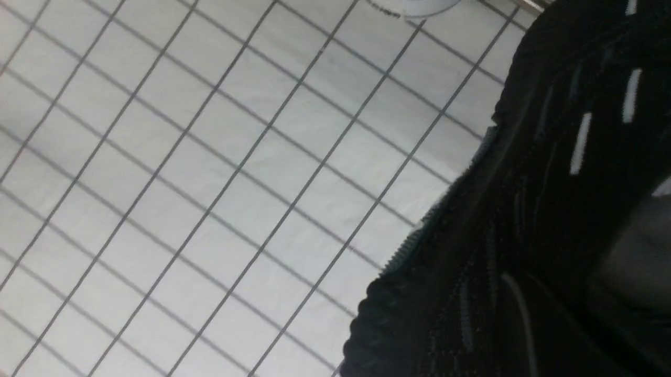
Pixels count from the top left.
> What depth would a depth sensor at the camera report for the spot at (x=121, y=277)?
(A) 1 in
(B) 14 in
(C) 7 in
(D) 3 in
(B) 14 in
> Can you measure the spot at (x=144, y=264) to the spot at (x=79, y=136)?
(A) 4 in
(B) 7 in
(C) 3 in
(A) 4 in
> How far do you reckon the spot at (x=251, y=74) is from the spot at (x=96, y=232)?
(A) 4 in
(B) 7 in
(B) 7 in
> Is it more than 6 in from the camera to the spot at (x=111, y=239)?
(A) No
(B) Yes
(B) Yes
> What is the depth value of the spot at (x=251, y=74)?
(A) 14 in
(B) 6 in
(A) 14 in
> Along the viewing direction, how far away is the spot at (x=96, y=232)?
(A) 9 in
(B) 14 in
(B) 14 in
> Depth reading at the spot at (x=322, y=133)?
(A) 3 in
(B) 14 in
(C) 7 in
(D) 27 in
(B) 14 in
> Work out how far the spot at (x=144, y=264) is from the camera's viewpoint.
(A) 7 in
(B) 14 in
(B) 14 in
